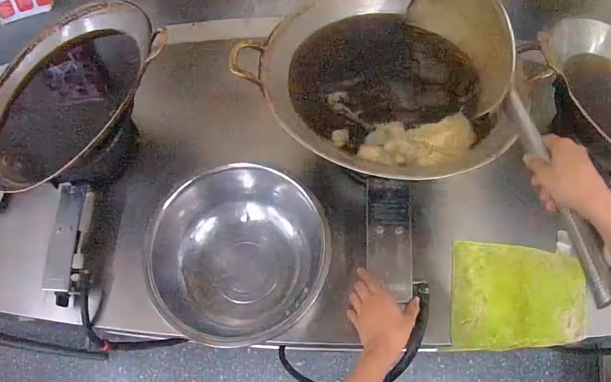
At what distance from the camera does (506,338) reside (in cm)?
67.4

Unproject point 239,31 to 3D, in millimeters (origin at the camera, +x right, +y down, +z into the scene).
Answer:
(-180, -409, 965)

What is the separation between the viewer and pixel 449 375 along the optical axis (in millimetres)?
1382

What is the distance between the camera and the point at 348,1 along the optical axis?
0.759 m

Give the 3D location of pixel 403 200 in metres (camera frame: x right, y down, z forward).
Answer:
(0.187, 0.017, 0.753)

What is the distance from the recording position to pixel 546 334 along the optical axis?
66.0cm

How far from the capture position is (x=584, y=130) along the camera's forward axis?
2.342 ft

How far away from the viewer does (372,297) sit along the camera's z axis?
2.107ft

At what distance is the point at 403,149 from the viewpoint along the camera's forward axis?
2.090ft

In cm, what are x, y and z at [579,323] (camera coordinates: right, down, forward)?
(57.7, 27.2, 67.1)

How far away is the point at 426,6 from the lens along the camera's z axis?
0.751 m

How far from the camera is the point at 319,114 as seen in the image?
0.673m
